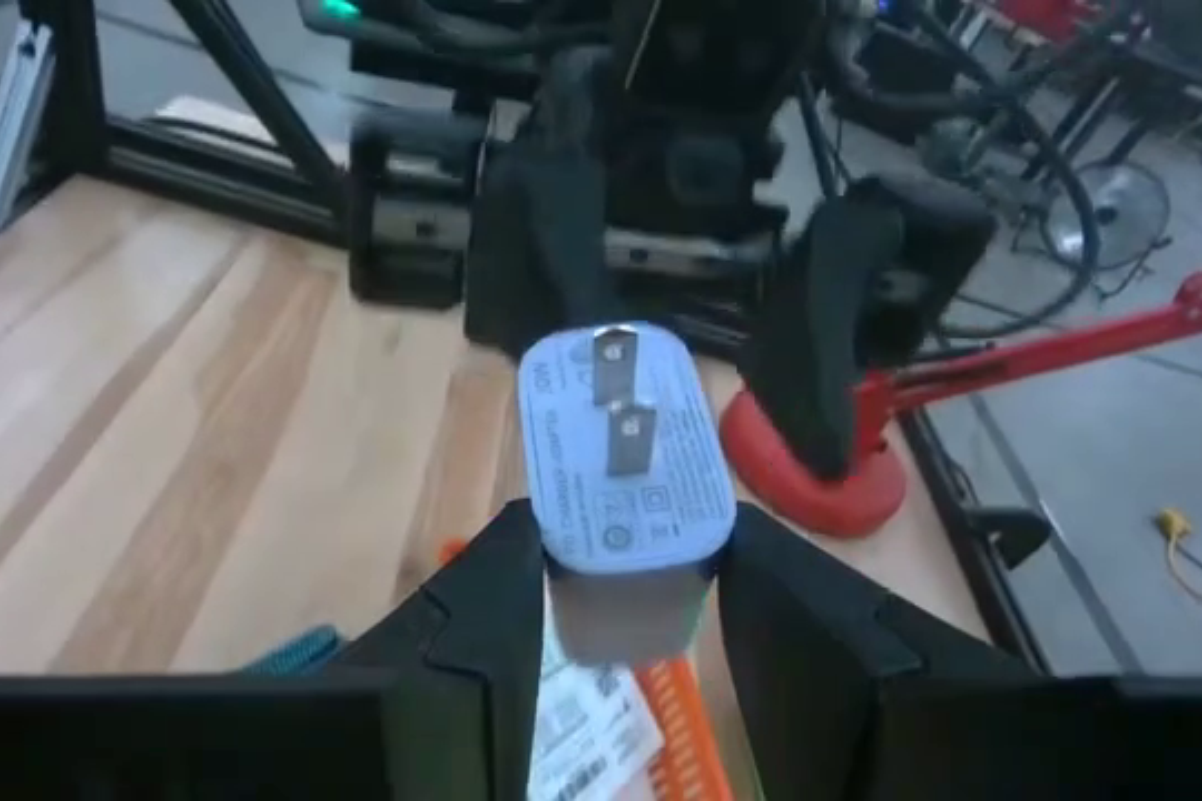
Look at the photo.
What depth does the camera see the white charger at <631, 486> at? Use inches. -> Looks like 4.0 in.
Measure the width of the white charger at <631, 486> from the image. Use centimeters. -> I'd say 2.7 cm.
